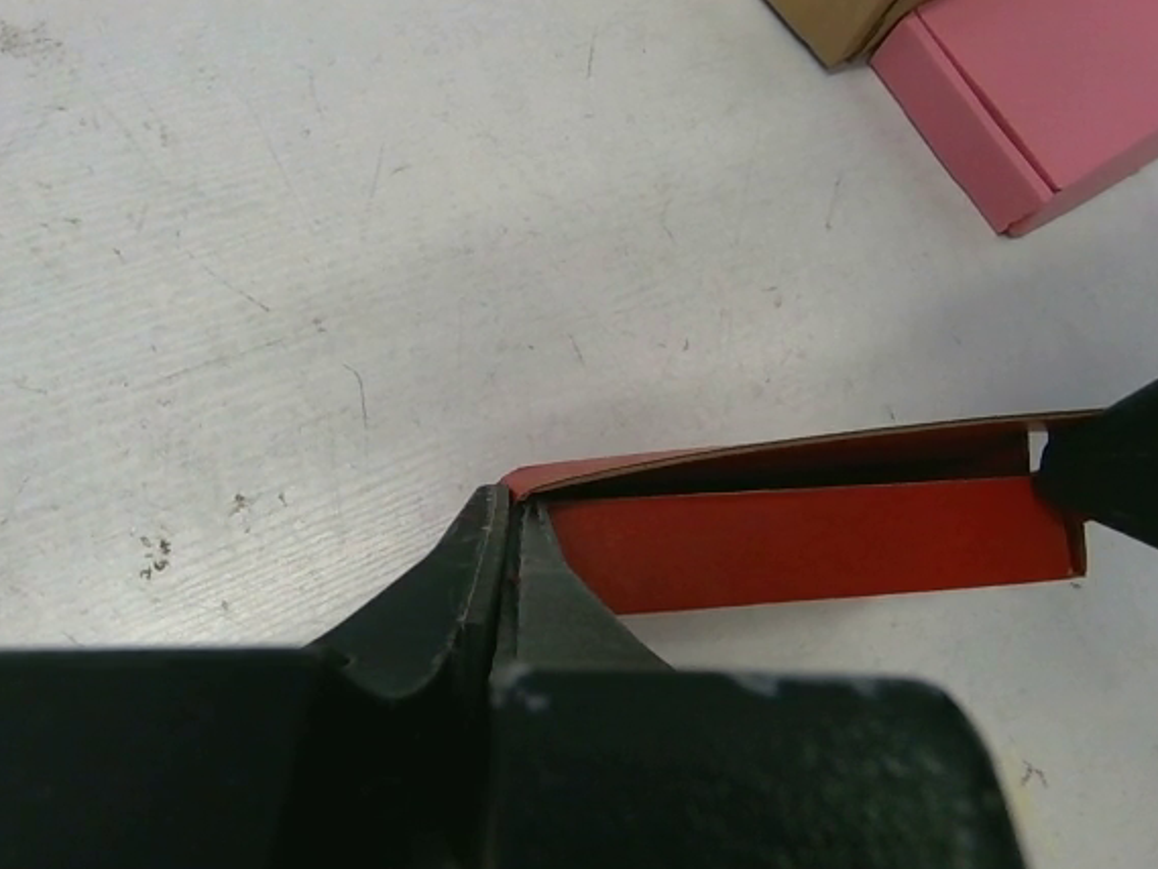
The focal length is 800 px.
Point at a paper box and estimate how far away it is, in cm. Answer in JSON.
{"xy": [933, 507], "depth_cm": 15.5}
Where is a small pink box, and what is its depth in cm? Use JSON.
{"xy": [1045, 76], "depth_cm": 27.3}
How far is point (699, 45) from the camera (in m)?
0.29
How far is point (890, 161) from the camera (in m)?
0.29
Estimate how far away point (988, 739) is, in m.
0.24
